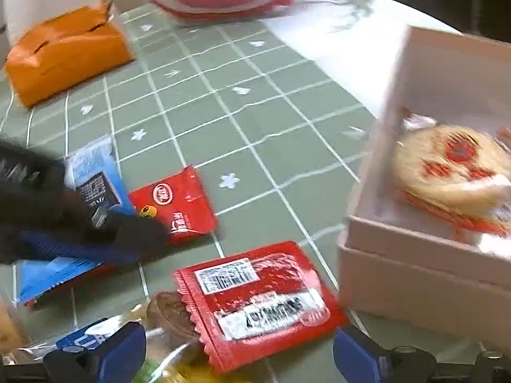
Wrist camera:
further back: the blue packet seen at 93,173 or the red wrapper seen at 254,304: blue packet
width across the red wrapper seen at 254,304 (m): 0.065
